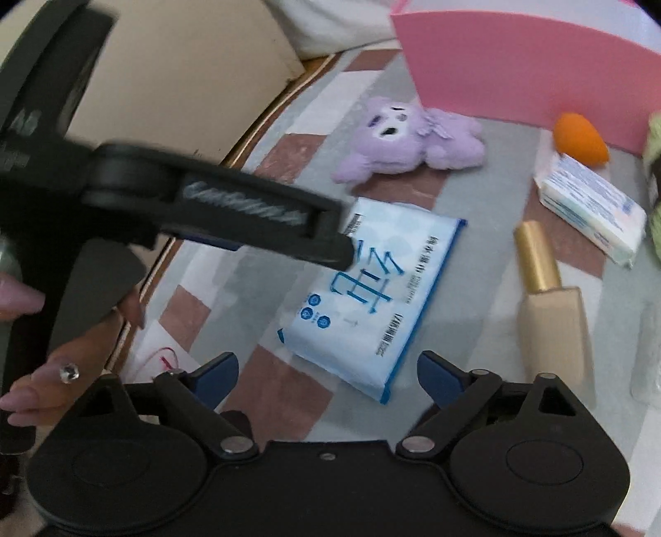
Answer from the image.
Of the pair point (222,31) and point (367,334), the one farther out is point (222,31).
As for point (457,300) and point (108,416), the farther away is point (457,300).
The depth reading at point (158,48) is 22.4 centimetres.
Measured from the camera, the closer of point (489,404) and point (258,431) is point (489,404).
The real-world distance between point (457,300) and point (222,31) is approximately 39.7 centimetres.
